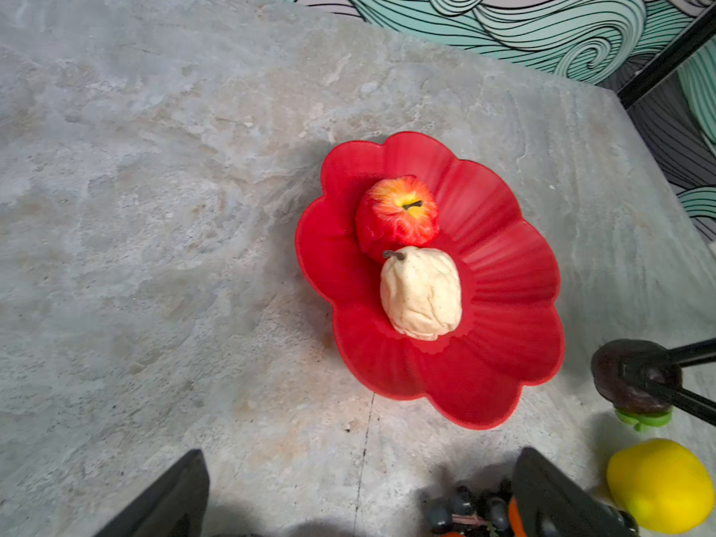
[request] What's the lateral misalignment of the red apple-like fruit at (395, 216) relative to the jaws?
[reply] 1.2 inches to the right
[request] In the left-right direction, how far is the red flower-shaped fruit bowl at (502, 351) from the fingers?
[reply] 5.2 inches to the right
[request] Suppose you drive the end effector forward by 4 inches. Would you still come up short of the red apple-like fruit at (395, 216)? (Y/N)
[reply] Y
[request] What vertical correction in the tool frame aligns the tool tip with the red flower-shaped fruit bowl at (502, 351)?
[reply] 4.3 inches down
